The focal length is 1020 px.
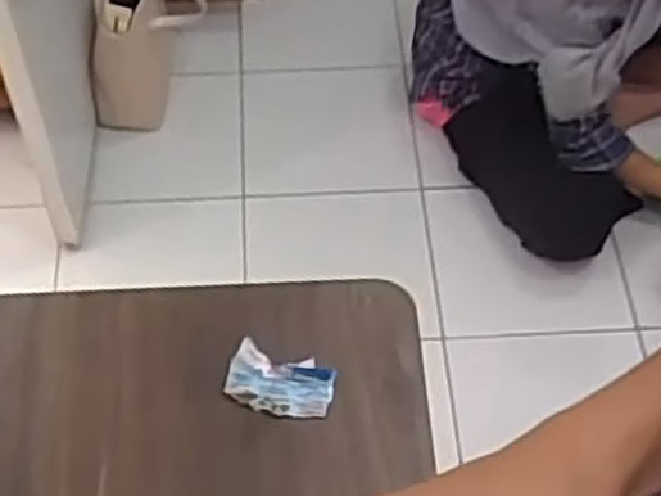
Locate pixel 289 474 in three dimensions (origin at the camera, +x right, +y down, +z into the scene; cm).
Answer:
(-2.6, 14.7, 64.6)

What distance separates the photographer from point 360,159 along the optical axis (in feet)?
5.992

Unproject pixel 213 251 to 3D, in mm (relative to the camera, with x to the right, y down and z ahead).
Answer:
(-205, 8, 1789)

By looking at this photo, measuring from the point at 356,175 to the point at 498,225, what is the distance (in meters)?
0.264

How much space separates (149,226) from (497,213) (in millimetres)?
596

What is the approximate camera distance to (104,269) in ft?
5.648

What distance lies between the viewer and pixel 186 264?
5.838ft

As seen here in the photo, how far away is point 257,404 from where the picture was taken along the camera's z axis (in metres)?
0.662

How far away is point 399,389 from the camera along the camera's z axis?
682mm

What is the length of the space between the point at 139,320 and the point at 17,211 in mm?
1116

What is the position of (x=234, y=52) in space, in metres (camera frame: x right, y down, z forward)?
(-0.182, -0.365, 1.961)

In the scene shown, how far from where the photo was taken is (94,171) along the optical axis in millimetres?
1768

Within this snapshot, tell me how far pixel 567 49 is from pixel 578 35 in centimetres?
2.7

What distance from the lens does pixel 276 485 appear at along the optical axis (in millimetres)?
642

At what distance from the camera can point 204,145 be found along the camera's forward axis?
183.0 cm

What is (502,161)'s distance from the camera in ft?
5.565

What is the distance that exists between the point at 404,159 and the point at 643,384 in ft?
4.997

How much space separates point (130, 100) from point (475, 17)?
2.101 ft
